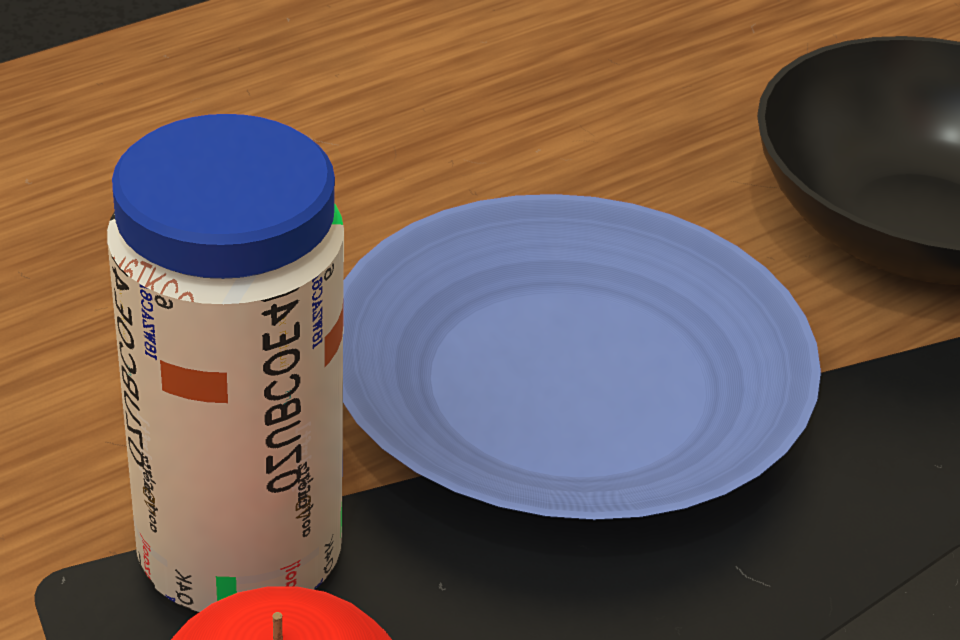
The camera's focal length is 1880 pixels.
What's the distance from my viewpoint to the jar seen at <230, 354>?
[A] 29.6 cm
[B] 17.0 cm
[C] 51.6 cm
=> C
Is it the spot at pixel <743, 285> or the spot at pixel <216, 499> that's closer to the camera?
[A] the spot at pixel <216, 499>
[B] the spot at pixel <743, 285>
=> A
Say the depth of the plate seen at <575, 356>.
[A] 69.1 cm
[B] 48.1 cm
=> A
